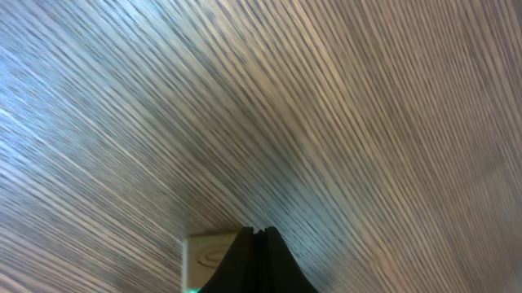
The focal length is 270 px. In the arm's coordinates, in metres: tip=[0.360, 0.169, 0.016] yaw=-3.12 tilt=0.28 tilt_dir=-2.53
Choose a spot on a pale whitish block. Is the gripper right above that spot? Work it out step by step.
Pale whitish block: pixel (205, 248)
Going straight down, the gripper lands at: (245, 202)
Offset right in the image ≈ -0.018 m
Offset up in the image ≈ -0.017 m
Image right, in the arm's axes = (cos(yaw), sin(yaw)) = (cos(-3.12), sin(-3.12)) = (-1.000, -0.022)
Image up, in the arm's axes = (-sin(yaw), cos(yaw)) = (0.022, -1.000)
Move = offset right × image right + offset up × image up = -0.018 × (-1.000, -0.022) + (-0.017) × (0.022, -1.000) = (0.018, 0.017) m
Goal = tip + move = (0.360, 0.169) + (0.018, 0.017) = (0.378, 0.186) m
Distance to move = √(0.018² + 0.017²) = 0.025 m
Lined up (within 0.02 m)? 0.025 ≥ 0.02, so no
